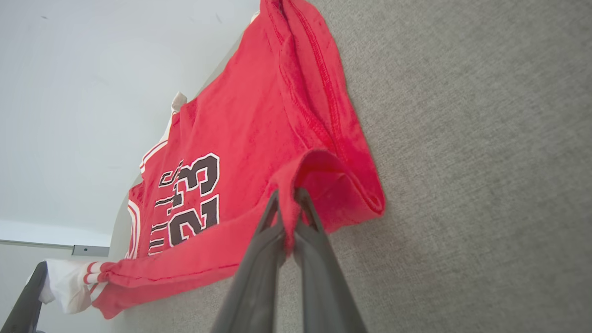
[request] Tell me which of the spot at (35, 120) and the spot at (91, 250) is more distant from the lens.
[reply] the spot at (91, 250)
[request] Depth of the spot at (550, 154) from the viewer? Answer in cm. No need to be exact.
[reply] about 9 centimetres
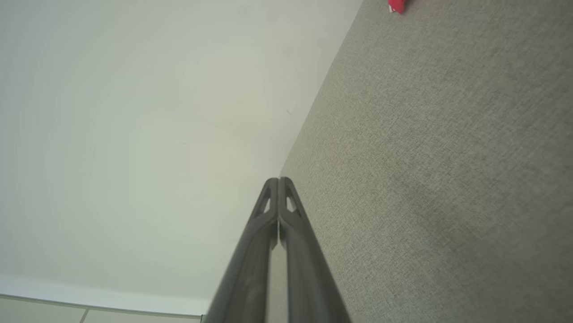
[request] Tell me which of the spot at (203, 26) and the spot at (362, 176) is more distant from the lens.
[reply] the spot at (203, 26)
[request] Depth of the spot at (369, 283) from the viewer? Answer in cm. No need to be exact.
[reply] about 18 centimetres
